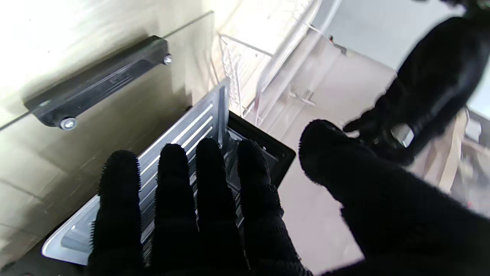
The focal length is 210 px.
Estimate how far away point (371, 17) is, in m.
0.912
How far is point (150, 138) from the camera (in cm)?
31.2
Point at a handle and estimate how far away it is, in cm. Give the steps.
Position in the image: (98, 82)
Opposite edges: (39, 121), (167, 47)
Size in pixels = sqrt((167 - 39)^2 + (121 - 47)^2) = 148 px
Real size ≈ 11.7 cm
Depth = focal length * real size / size in pixels = 210 * 11.7 / 148 = 16.6 cm
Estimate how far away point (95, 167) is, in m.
0.244
